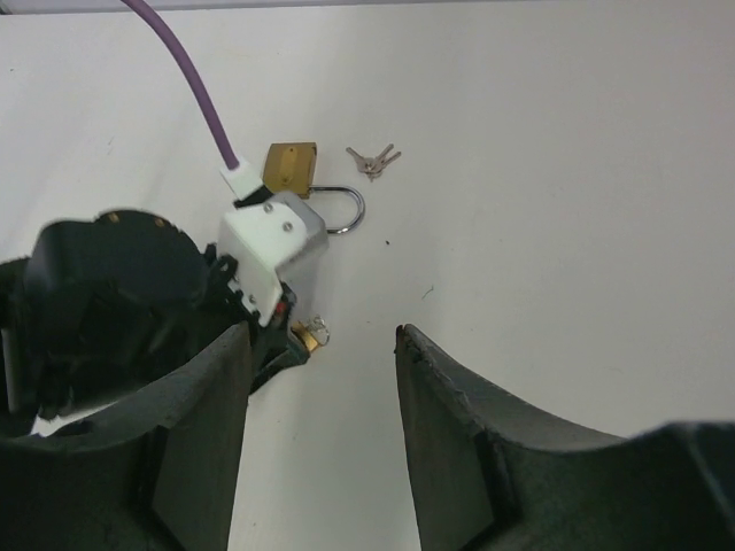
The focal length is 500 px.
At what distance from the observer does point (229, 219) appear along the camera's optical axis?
28.6 cm

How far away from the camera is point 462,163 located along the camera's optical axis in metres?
0.51

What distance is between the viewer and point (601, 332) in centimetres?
42.4

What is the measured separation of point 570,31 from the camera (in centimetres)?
57.8

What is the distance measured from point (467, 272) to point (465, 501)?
0.39 m

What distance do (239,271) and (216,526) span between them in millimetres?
209

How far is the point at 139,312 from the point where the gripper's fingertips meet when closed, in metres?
0.11

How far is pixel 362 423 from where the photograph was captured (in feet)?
1.34

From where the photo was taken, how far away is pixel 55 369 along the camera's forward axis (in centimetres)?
22.5

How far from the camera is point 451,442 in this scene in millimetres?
83

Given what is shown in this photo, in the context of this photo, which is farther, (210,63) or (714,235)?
(210,63)

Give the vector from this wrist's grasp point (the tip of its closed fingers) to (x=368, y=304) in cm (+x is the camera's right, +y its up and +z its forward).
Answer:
(1.4, -1.0, 30.7)

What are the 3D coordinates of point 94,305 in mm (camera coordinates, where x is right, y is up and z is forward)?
(-118, -13, 205)

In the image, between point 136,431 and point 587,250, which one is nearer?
point 136,431

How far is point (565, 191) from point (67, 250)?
1.415 ft

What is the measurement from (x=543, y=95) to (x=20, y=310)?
51.7 centimetres

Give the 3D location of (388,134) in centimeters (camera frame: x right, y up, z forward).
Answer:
(2.2, 15.2, 54.2)

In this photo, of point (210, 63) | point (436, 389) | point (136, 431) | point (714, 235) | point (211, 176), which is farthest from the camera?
point (210, 63)

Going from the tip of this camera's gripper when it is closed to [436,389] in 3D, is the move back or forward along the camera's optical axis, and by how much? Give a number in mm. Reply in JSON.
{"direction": "back", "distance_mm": 53}

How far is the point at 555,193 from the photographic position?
0.49 metres

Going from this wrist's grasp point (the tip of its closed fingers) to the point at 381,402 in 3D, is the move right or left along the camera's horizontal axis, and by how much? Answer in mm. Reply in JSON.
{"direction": "right", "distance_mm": 25}

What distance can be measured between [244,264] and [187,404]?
0.695ft

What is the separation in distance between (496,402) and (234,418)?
2.49 inches

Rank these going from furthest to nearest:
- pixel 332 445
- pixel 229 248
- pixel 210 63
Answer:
1. pixel 210 63
2. pixel 332 445
3. pixel 229 248

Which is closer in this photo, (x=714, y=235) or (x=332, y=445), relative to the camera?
(x=332, y=445)

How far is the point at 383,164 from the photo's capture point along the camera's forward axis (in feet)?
1.72

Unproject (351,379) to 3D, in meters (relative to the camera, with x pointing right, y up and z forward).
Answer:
(-0.014, -0.089, 0.427)
